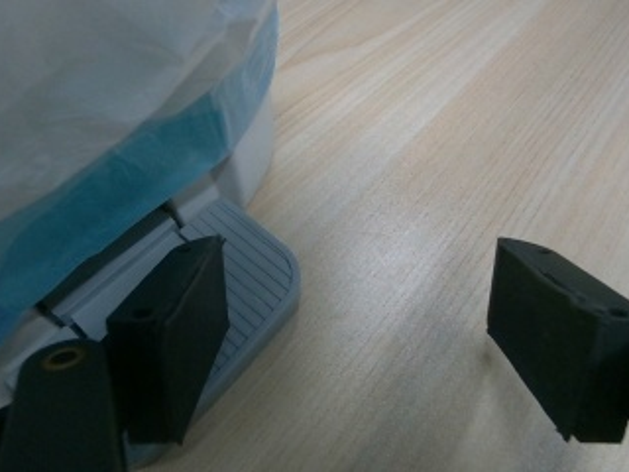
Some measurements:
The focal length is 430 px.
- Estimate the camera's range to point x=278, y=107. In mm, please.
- 172 mm
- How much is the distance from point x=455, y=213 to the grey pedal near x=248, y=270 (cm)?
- 6.8 cm
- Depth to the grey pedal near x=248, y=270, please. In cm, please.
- 11.7 cm
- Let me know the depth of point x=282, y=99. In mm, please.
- 174 mm
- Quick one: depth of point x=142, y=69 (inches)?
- 2.3 in
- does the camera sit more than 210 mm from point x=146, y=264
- no
